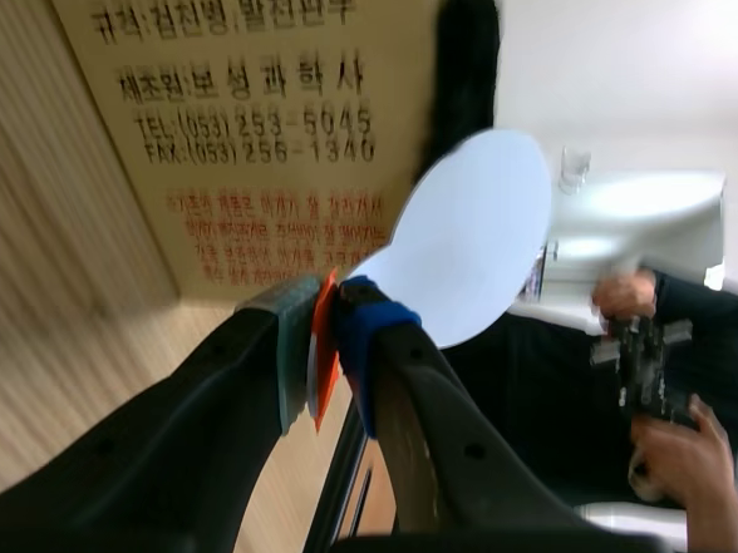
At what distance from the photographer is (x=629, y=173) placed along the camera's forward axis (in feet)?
7.89

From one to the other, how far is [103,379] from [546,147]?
8.791 feet

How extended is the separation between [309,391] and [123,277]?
98mm

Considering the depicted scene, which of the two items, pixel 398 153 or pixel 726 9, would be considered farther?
pixel 726 9

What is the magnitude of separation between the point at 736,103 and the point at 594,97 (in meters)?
0.56

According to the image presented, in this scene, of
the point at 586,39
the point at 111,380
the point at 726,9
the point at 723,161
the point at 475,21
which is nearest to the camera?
the point at 475,21

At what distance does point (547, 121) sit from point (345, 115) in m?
2.48

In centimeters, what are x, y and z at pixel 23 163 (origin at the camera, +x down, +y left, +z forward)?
(-3.1, 9.5, 13.5)

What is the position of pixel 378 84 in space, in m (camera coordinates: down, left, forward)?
(-0.046, -0.002, 0.118)

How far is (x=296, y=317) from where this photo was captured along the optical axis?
10.4 cm

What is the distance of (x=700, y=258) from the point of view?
239.7 cm

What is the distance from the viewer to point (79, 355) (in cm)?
15.6

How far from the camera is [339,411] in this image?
395mm

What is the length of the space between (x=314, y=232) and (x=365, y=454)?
360 mm

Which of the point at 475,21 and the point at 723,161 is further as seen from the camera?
the point at 723,161

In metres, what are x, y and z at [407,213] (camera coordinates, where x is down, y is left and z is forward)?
(-0.017, -0.011, 0.137)

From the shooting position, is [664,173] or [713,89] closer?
[713,89]

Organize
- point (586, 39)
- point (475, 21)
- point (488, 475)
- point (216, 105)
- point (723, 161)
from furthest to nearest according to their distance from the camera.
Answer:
point (723, 161) > point (586, 39) > point (216, 105) > point (475, 21) > point (488, 475)

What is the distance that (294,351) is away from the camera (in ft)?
0.34

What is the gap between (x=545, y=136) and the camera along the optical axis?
249.8 centimetres

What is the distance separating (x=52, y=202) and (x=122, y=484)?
0.12 m

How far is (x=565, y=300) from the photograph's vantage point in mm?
2696

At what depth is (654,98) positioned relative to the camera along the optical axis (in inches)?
78.52
